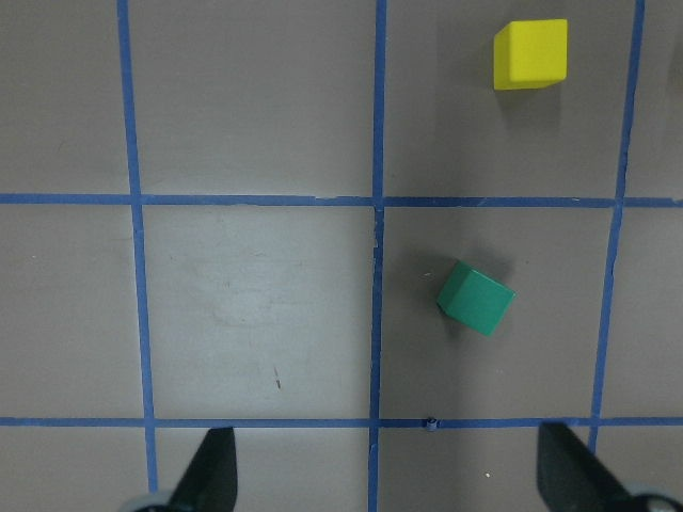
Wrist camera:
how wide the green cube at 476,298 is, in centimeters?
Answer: 6.6 cm
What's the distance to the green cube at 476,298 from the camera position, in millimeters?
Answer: 455 mm
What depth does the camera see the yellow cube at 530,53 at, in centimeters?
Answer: 42.1 cm
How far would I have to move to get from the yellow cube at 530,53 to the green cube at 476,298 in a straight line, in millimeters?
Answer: 217 mm
